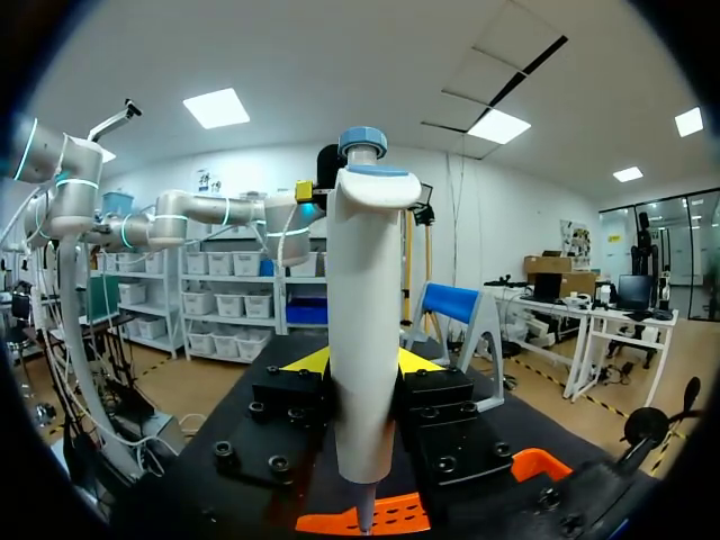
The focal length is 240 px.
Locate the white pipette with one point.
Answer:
(362, 336)

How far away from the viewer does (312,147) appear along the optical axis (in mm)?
2691

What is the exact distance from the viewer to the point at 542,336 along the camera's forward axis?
2.277 meters

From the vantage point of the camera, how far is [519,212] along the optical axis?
120.13 inches

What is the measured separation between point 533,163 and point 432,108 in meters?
2.135

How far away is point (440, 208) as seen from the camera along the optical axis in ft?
9.404

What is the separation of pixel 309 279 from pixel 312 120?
5.618 feet

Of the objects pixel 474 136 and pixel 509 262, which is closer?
pixel 474 136

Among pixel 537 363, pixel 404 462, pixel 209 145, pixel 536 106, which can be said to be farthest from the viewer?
pixel 209 145

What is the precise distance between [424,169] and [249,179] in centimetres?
224.6

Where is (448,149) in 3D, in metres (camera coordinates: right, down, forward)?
(1.125, -1.541, 2.801)

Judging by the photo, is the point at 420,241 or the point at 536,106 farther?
the point at 420,241

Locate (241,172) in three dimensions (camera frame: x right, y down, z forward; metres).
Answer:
(-1.573, -1.156, 2.578)

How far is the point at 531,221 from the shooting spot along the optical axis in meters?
3.082

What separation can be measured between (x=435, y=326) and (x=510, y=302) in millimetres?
843

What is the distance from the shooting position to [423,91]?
1692mm

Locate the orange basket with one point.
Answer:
(388,515)

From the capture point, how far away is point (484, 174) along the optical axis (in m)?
2.986

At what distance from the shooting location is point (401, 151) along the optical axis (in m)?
2.826
